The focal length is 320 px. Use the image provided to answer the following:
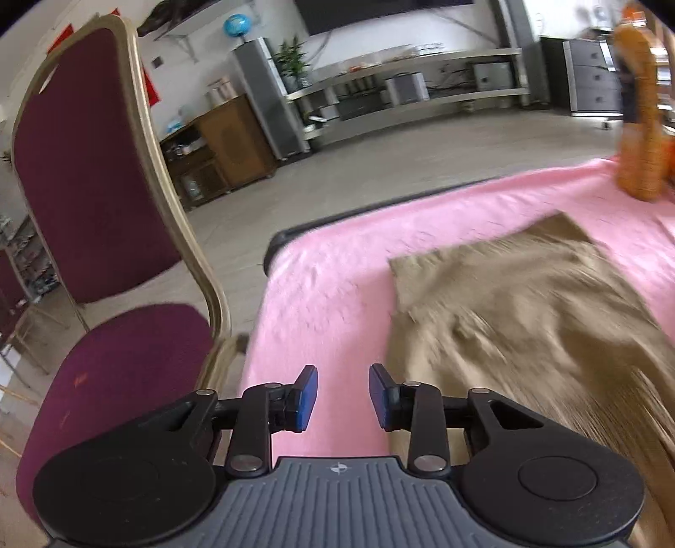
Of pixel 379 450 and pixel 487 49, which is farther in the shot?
pixel 487 49

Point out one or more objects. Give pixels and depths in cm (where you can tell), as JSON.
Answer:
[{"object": "maroon chair", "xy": [97, 189], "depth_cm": 34.7}, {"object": "pink towel", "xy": [337, 287], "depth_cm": 37.2}, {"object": "khaki garment", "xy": [527, 312], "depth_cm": 23.5}, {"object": "orange canister", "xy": [636, 126]}]

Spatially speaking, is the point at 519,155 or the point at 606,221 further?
the point at 519,155

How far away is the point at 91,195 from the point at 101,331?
223mm

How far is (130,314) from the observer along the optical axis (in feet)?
1.366

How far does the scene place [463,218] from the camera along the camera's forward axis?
38.7cm

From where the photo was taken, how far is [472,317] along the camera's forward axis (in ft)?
0.833

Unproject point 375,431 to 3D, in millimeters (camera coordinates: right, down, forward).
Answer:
(28, 106, 233)

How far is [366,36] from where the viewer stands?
1564 millimetres

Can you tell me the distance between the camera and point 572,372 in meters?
0.182

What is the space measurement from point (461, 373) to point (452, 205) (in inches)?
10.96

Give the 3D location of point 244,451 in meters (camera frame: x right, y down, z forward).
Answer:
(-0.022, 0.036, 0.064)

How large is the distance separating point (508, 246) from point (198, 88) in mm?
2443

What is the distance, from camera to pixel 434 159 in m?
1.446

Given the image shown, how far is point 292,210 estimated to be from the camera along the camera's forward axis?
1.536 meters

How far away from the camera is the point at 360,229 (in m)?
0.446

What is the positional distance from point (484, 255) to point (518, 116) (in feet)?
6.710

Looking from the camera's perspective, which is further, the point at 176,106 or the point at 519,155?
the point at 176,106
